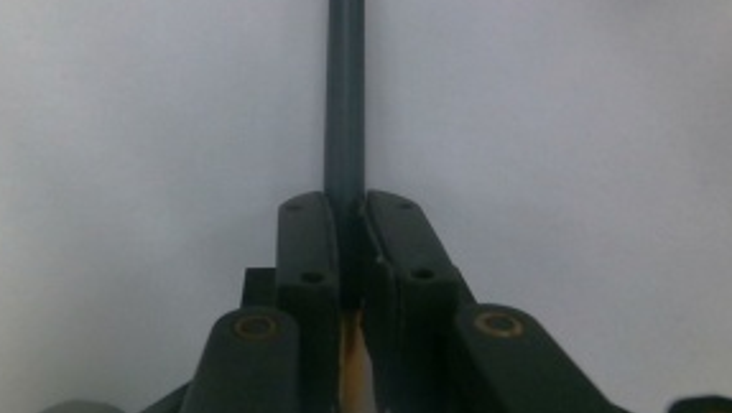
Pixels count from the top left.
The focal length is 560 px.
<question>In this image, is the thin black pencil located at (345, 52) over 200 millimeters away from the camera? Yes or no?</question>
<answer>no</answer>
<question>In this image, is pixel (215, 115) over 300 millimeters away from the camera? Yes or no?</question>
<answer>no</answer>
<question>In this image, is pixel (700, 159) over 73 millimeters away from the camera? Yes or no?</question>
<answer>yes</answer>
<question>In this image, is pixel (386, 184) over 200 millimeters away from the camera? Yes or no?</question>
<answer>no</answer>
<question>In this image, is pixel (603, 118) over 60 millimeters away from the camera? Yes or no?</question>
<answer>yes</answer>
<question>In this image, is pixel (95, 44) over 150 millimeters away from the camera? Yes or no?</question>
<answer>no</answer>
